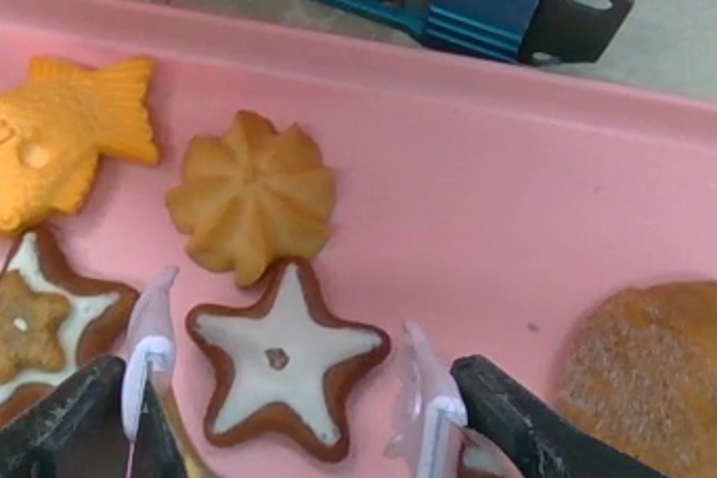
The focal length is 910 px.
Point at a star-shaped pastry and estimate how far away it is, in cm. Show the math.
Pixel: (292, 355)
Edge pixels: (198, 344), (374, 368)
Apparent span = √((374 - 198)² + (368 - 344)²) = 178 px
Physical span ≈ 4.3 cm
Distance from the camera = focal length · physical span / apparent span = 910 · 4.3 / 178 = 22.0 cm
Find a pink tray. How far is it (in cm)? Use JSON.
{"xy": [546, 187], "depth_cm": 23.6}
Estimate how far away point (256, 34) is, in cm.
24.0
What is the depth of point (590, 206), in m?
0.235
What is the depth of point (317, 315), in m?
0.222
